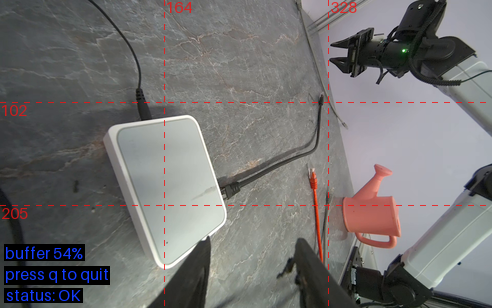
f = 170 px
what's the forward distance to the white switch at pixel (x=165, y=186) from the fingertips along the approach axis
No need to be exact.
49 millimetres
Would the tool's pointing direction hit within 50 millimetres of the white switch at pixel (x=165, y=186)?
no
